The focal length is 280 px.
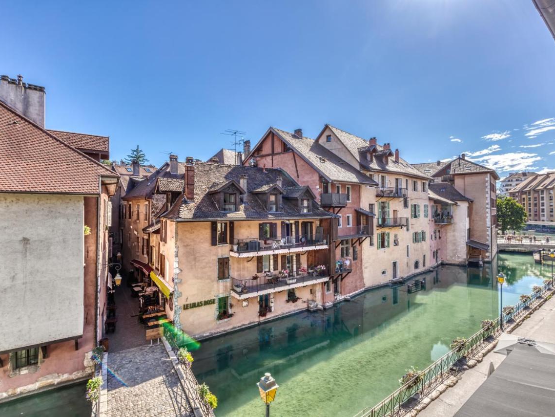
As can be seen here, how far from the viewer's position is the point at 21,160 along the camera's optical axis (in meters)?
10.5

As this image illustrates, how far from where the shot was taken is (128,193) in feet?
97.2

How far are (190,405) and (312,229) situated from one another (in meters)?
14.3

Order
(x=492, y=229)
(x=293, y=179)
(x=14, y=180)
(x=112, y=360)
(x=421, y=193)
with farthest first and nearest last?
(x=492, y=229), (x=421, y=193), (x=293, y=179), (x=112, y=360), (x=14, y=180)

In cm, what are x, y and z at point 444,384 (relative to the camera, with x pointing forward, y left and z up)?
(1200, -693, -732)

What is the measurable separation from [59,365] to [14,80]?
13.8 metres

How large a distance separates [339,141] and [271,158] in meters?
7.85

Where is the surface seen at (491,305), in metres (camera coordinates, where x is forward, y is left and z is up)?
(24.49, -17.94, -8.17)

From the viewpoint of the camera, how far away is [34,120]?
14052 mm

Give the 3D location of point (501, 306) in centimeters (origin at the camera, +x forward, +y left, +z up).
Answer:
(1939, -1486, -652)

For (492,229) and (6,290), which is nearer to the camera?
(6,290)

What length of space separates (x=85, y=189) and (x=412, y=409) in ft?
49.2

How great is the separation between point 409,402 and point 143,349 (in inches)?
490

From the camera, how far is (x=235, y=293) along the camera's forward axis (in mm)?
17284

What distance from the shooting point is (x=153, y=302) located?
1991 cm

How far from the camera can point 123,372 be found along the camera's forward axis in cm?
1226

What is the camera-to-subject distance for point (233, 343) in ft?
55.1

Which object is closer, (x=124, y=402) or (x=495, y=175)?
(x=124, y=402)

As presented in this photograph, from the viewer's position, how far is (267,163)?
88.9 feet

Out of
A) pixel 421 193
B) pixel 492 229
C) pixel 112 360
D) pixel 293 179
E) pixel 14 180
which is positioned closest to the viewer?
pixel 14 180

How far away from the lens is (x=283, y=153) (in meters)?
25.7

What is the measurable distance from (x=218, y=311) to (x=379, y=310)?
518 inches
